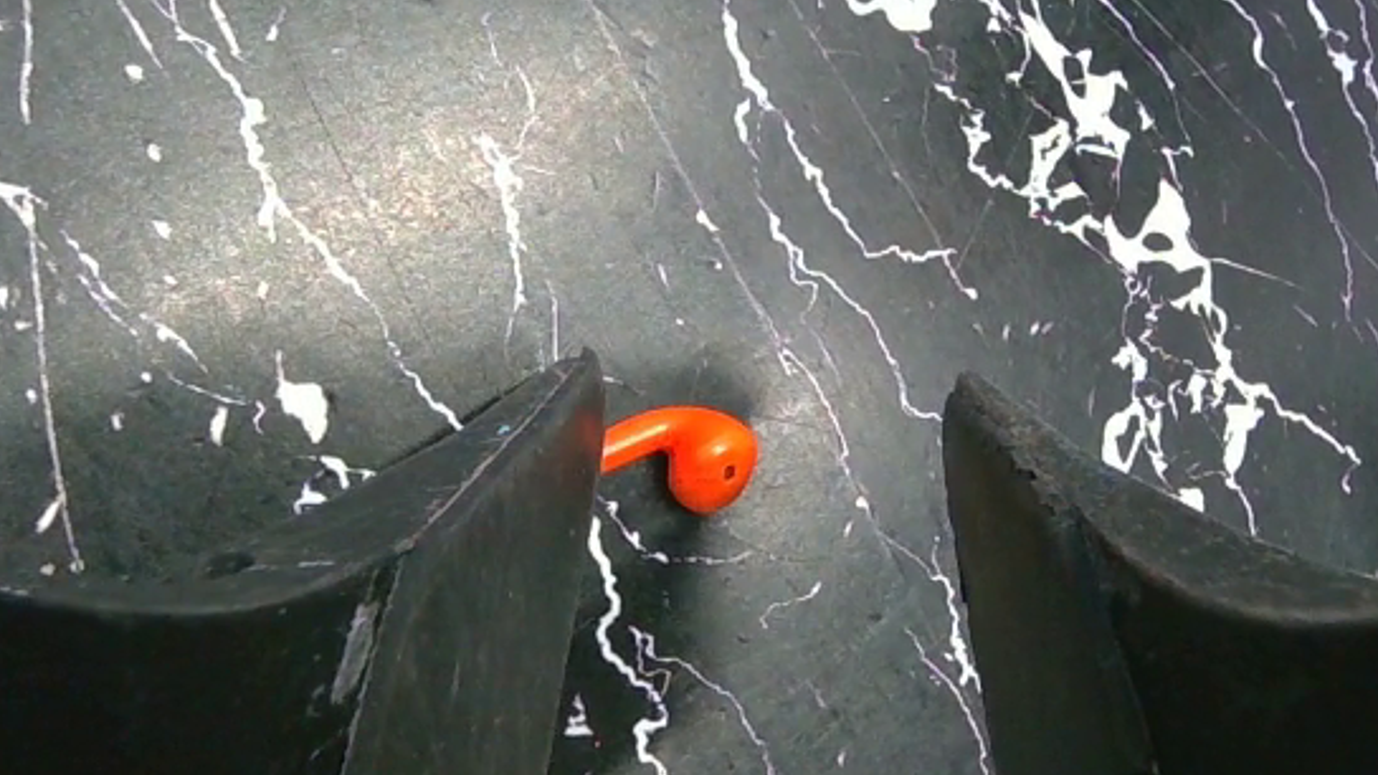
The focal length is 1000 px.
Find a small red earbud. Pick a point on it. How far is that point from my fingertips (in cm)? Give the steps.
Where the fingertips would meet: at (767, 397), depth ≈ 14.9 cm
Small red earbud: at (710, 447), depth ≈ 16.2 cm
Forward = object depth - fingertip depth = 16.2 - 14.9 = 1.3 cm
Right of the fingertips ≈ -0.9 cm
Down from the fingertips ≈ 1.0 cm
Total distance = √(forward² + right² + down²) = √(1.3² + (-0.9)² + 1.0²) = 1.9 cm
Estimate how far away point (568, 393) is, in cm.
13.0
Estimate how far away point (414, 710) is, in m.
0.08
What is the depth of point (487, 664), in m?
0.10
